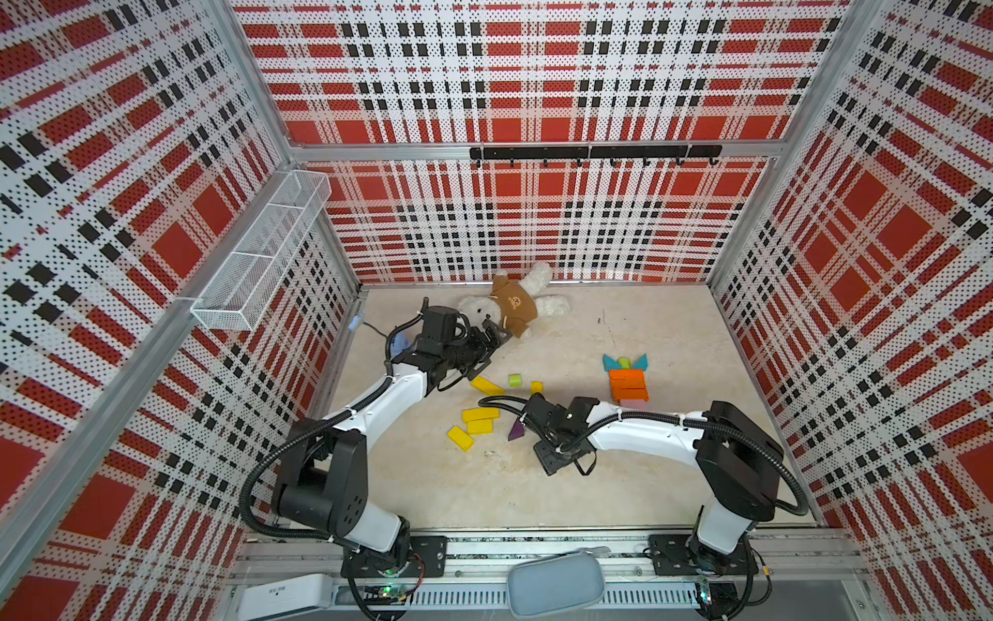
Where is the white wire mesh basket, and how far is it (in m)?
(237, 299), 0.693 m
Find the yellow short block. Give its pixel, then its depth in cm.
(475, 427), 91.5 cm
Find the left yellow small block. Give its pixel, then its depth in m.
(461, 438), 0.906 m
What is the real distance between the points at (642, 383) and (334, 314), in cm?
92.7
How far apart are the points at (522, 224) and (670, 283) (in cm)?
54.3
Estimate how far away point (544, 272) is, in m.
1.126
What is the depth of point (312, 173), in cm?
89.3
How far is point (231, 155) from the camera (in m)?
0.753
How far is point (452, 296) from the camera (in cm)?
121.3
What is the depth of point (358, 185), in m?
0.999
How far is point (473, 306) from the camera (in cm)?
106.4
